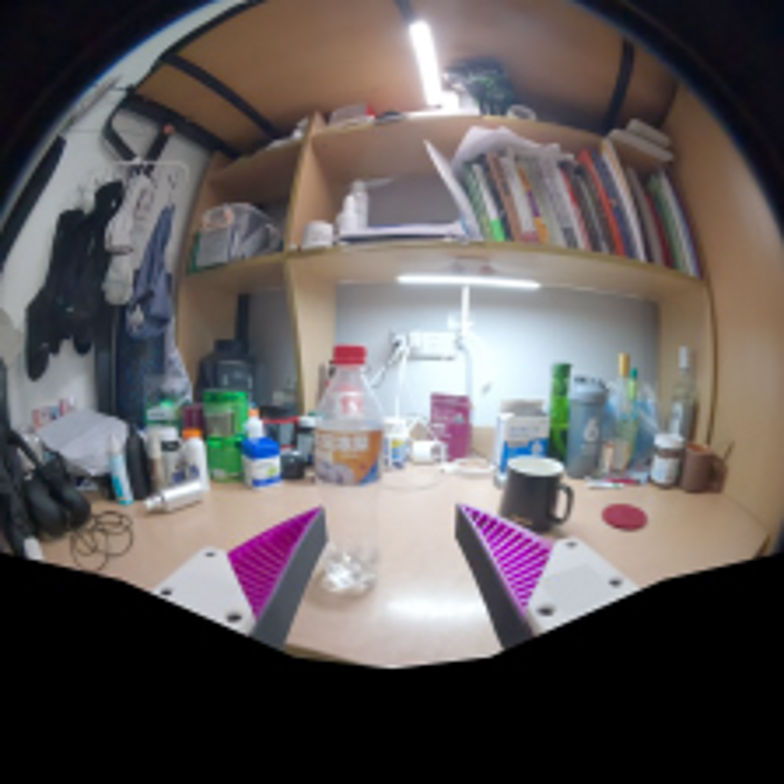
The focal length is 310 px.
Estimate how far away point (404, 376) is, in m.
0.937
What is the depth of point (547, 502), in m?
0.378
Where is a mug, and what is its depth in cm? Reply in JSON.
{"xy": [533, 495], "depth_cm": 38.2}
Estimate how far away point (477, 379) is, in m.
0.898
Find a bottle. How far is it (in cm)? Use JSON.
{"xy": [344, 428], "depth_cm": 24.9}
